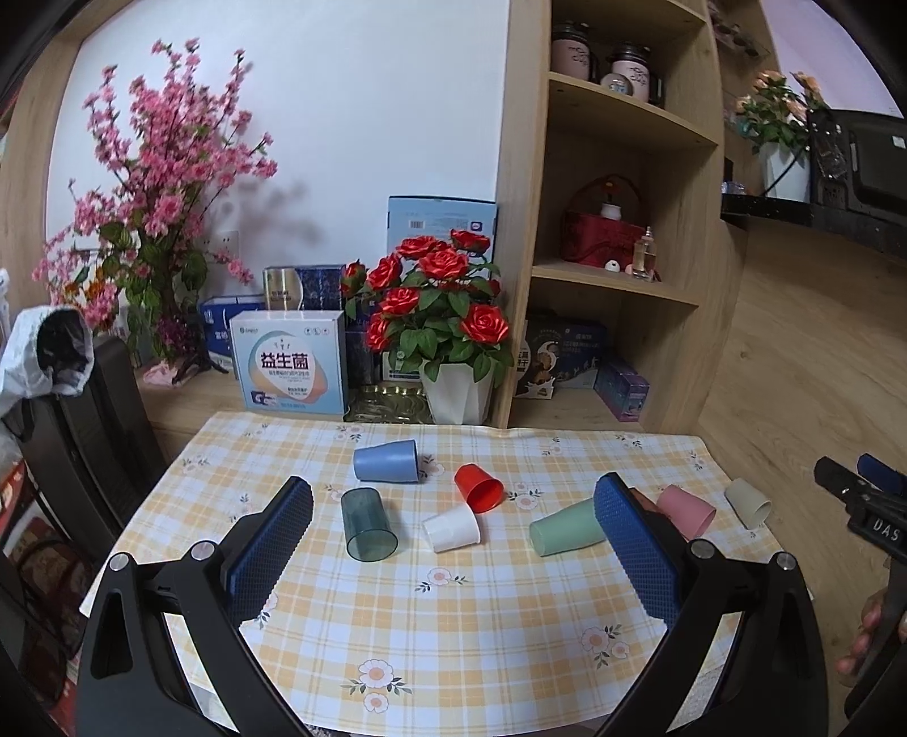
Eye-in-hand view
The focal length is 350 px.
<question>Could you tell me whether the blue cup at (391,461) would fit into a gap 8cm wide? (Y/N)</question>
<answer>Y</answer>
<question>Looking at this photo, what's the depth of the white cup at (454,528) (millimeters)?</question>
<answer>The depth is 445mm.</answer>
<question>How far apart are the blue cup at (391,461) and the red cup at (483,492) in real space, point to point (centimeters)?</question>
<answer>Looks like 15.9cm.</answer>
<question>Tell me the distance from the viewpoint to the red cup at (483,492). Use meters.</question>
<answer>About 0.554m from the camera.</answer>
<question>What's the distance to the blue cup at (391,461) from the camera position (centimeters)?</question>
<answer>55.7cm.</answer>
